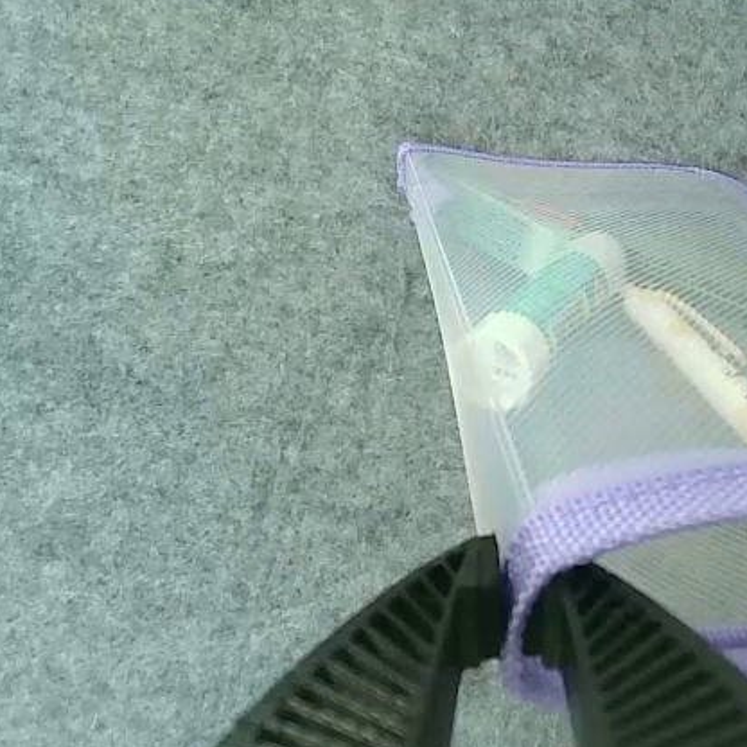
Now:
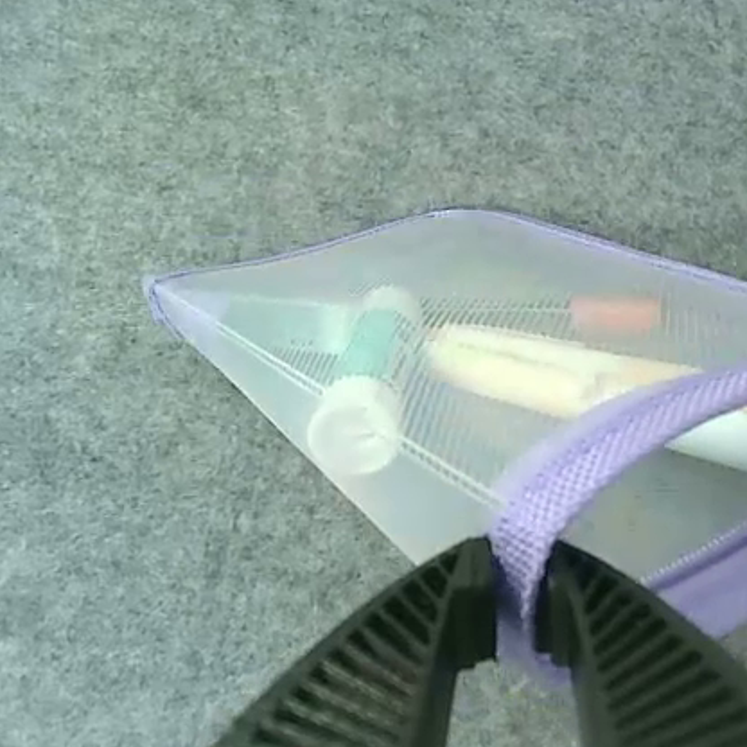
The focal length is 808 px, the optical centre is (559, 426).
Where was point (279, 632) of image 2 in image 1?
[326, 568]
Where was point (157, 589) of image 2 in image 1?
[203, 519]
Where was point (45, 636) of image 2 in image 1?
[92, 561]
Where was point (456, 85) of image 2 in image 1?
out of view
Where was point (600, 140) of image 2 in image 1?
[678, 53]
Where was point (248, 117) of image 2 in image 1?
[299, 18]
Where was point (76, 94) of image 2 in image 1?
out of view
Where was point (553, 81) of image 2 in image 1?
out of view
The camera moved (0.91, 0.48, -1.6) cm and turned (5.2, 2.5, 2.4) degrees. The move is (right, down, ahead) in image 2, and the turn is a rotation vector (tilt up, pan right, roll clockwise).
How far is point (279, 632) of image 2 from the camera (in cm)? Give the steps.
Match in image 1: (326, 568)
Lens distortion: small
Without the rotation = (326, 568) rotated by (-5.2, -2.5, -2.4) degrees = (290, 658)
Parallax in y = 658 - 632 = 26 px
Pixels from centre = 658 - 426 = 232 px
Depth = (focal length * move down - pixels from centre * move ahead) / parallax = (808 * 0.48 - 232 * (-1.6)) / 26 = (387.84 - (-371.2)) / 26 = 759.04 / 26 = 29.2 cm
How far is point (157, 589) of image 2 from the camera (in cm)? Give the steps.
Match in image 1: (203, 519)
Lens distortion: small
Without the rotation = (203, 519) rotated by (-5.2, -2.5, -2.4) degrees = (160, 613)
Parallax in y = 613 - 589 = 24 px
Pixels from centre = 613 - 426 = 187 px
Depth = (focal length * move down - pixels from centre * move ahead) / parallax = (808 * 0.48 - 187 * (-1.6)) / 24 = (387.84 - (-299.2)) / 24 = 687.04 / 24 = 28.6 cm
